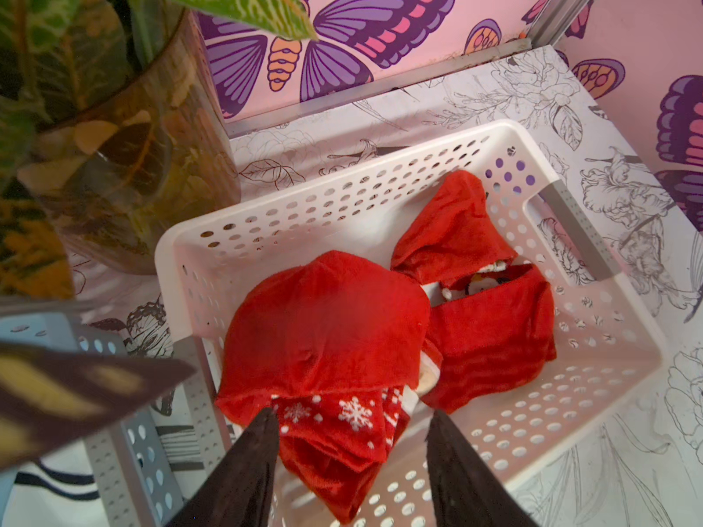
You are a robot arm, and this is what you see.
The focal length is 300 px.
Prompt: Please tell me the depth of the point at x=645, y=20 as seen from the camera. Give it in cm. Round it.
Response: 36 cm

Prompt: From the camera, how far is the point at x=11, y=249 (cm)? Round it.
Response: 8 cm

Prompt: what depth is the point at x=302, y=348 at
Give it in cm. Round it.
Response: 18 cm

